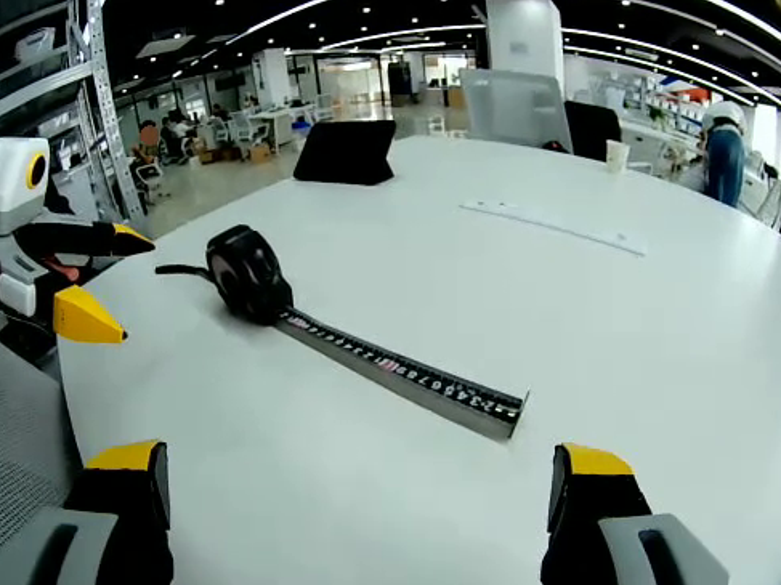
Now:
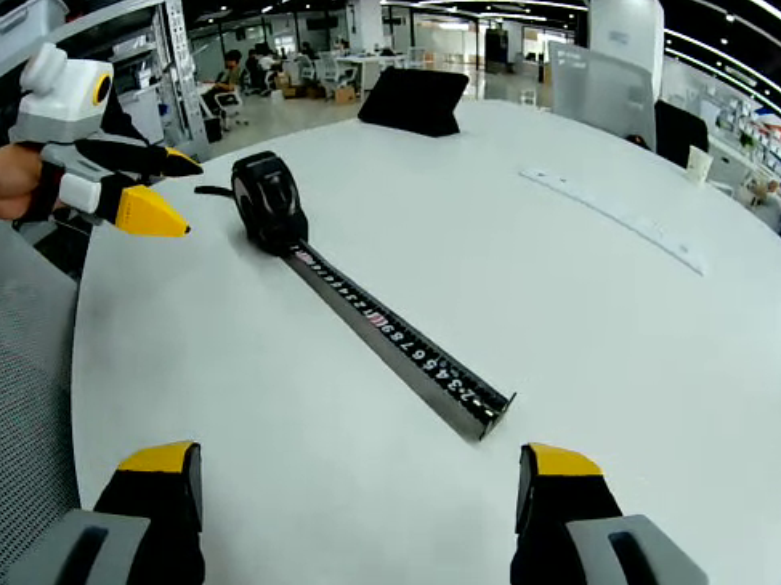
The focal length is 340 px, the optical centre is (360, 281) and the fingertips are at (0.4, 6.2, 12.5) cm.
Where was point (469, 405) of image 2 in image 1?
[493, 413]
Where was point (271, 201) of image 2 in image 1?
[257, 273]
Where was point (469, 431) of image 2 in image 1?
[498, 434]
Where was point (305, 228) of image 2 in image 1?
[289, 294]
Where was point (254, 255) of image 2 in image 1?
[242, 328]
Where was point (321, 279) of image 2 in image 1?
[321, 340]
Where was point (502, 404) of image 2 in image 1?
[519, 404]
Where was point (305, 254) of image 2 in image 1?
[297, 319]
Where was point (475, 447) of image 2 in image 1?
[504, 445]
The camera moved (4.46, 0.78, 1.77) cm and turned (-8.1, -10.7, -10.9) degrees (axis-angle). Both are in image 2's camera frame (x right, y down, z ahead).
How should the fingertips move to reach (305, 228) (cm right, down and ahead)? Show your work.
Same point in image 1: (289, 294)
Lens distortion: small
Corrected for the turn = (289, 294) rotated by (8.1, 10.7, 10.9) degrees = (356, 239)
Disparity in x = 356 - 305 = 51 px
Pixels from centre = 356 - 360 = -4 px
Depth = (focal length * move right - pixels from centre * move ahead) / disparity = (340 * 4.46 - (-4) * 1.77) / 51 = (1516.4 - (-7.08)) / 51 = 1523.48 / 51 = 29.9 cm
Right of the camera = (x - centre x) * depth / focal length = (305 - 360) * 29.9 / 340 = -4.8 cm
Down from the camera = (y - centre y) * depth / focal length = (228 - 281) * 29.9 / 340 = -4.7 cm
Offset = (right, down, depth) - fingertips = (-4.8, -4.7, 29.9) - (0.4, 6.2, 12.5) = (-5.2, -10.9, 17.4) cm
Is that point where the fingertips would close? no
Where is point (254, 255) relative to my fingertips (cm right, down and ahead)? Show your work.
Same point in image 1: (242, 328)
Lens distortion: small
Corrected for the turn = (242, 328) rotated by (8.1, 10.7, 10.9) degrees = (308, 263)
Disparity in x = 308 - 254 = 54 px
Pixels from centre = 308 - 360 = -52 px
Depth = (focal length * move right - pixels from centre * move ahead) / disparity = (340 * 4.46 - (-52) * 1.77) / 54 = (1516.4 - (-92.04)) / 54 = 1608.44 / 54 = 29.8 cm
Right of the camera: about -9.7 cm
Down from the camera: about -2.3 cm
Offset = (right, down, depth) - fingertips = (-9.7, -2.3, 29.8) - (0.4, 6.2, 12.5) = (-10.1, -8.5, 17.3) cm
Is that point where the fingertips would close? no
